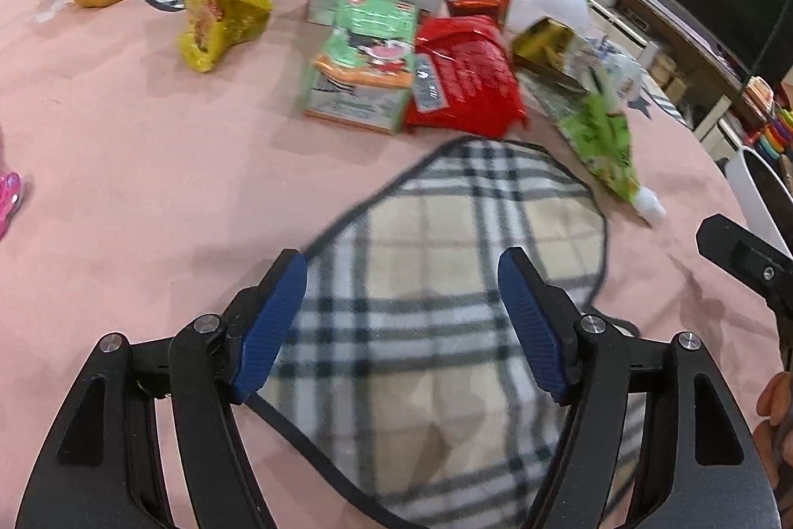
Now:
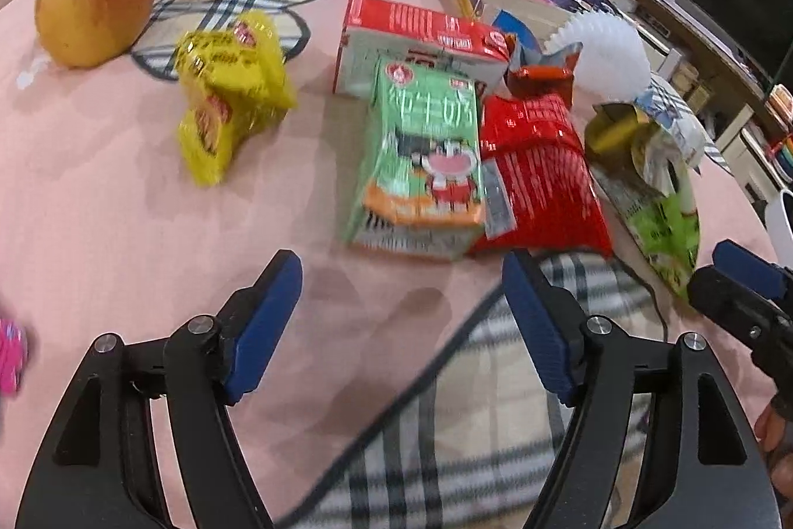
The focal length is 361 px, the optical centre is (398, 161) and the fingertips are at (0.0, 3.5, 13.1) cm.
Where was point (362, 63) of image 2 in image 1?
out of view
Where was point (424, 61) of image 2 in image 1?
out of view
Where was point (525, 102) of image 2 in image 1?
[456, 18]
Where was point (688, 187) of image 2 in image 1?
[611, 91]
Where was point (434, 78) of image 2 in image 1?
[384, 2]
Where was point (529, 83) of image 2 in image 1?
[465, 10]
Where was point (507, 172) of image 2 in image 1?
[437, 62]
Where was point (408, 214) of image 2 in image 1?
[348, 74]
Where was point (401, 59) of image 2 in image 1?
out of view
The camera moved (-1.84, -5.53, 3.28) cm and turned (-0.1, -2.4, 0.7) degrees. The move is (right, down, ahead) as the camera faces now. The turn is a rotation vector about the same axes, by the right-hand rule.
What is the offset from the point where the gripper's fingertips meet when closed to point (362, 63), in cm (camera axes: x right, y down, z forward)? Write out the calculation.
Match in image 1: out of view, so can't triangulate
Depth by eye ≈ 17.4 cm
Right of the camera ≈ -1.8 cm
Down from the camera ≈ -4.9 cm
Offset = (right, down, depth) - fingertips = (-1.8, -4.9, 17.4) - (0.0, 3.5, 13.1) = (-1.8, -8.4, 4.3) cm
If I closed now, would that point be between the fingertips? no
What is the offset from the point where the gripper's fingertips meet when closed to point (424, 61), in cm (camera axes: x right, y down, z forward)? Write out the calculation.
Match in image 1: out of view, so can't triangulate
Depth by eye ≈ 17.4 cm
Right of the camera ≈ 1.3 cm
Down from the camera ≈ -5.0 cm
Offset = (right, down, depth) - fingertips = (1.3, -5.0, 17.4) - (0.0, 3.5, 13.1) = (1.3, -8.5, 4.3) cm
If I closed now, would that point be between the fingertips? no
